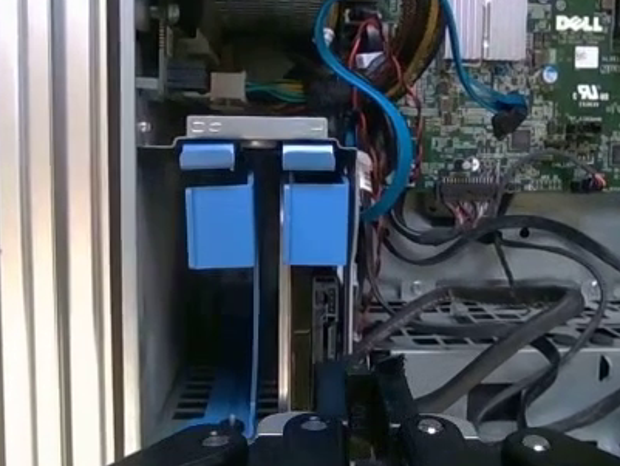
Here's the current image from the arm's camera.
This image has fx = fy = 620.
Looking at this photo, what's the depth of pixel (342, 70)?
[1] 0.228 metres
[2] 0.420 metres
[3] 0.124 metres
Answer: 1
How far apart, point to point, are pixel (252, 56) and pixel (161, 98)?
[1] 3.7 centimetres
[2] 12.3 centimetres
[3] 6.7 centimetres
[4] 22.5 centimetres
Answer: 2
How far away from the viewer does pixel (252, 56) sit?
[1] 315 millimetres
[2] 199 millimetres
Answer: 1
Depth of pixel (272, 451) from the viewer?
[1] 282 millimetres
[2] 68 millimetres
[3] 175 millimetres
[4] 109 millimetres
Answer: 4
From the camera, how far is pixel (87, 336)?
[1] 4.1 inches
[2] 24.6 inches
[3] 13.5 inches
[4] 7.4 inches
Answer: 3
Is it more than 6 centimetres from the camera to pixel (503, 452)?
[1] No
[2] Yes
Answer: 2
